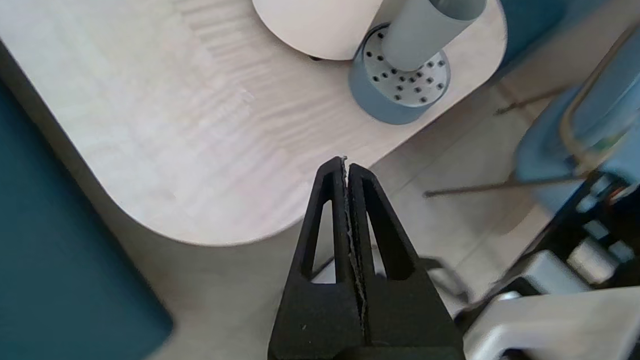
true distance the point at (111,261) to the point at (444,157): 1.17 meters
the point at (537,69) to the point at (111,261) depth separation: 0.78 meters
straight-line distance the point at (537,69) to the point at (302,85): 1.29 meters
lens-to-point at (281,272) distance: 1.09 meters
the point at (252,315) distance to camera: 1.03 meters
